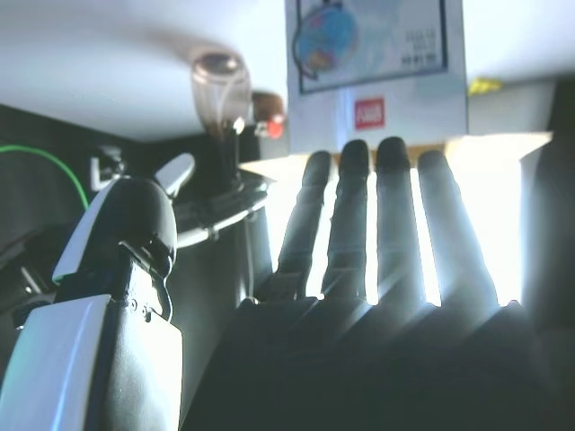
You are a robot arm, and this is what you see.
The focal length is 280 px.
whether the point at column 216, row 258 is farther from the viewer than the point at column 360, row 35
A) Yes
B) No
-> A) Yes
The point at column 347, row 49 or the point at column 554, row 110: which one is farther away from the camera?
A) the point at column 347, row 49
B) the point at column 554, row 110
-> B) the point at column 554, row 110
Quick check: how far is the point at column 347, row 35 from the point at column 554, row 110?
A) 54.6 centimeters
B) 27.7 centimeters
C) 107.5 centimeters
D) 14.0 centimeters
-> A) 54.6 centimeters
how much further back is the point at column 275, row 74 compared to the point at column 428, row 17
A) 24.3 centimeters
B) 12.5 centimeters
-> A) 24.3 centimeters
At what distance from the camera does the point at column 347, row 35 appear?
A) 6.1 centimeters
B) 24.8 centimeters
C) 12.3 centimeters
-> B) 24.8 centimeters
